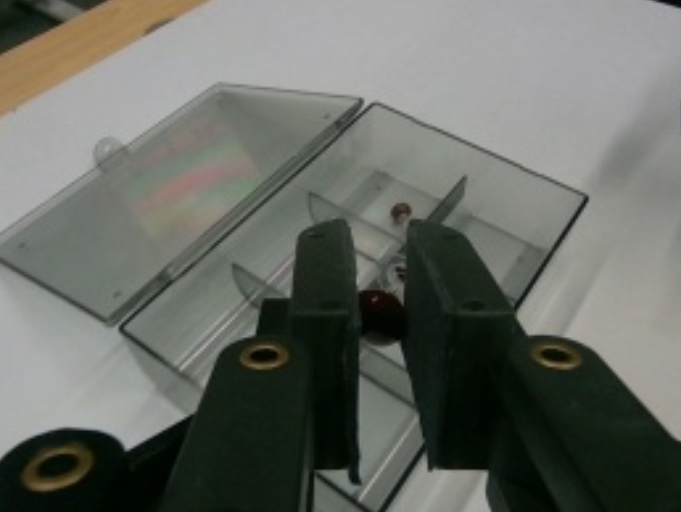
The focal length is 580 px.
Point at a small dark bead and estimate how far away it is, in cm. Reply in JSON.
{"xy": [381, 307], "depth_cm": 11.1}
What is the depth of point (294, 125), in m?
0.366
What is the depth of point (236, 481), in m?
0.056
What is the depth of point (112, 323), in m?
0.231
